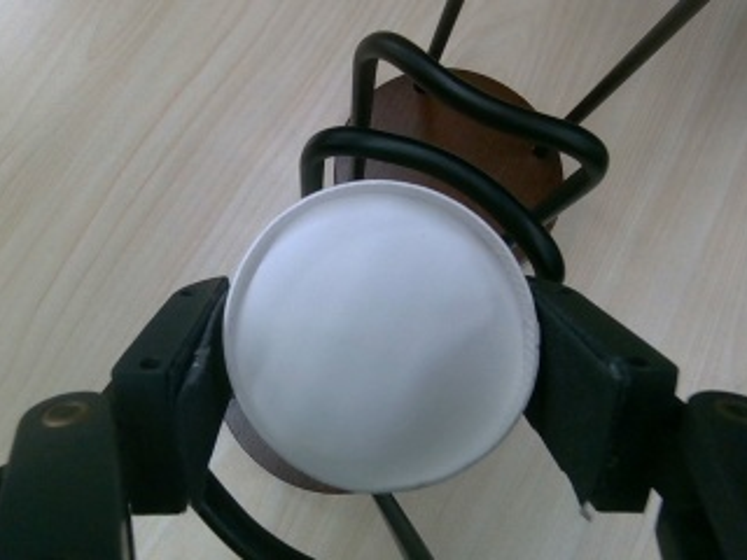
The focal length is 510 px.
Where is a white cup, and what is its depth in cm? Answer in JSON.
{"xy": [377, 332], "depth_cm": 8.2}
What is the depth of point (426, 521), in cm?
21.6
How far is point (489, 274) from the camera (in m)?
0.083
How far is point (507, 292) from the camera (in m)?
0.083
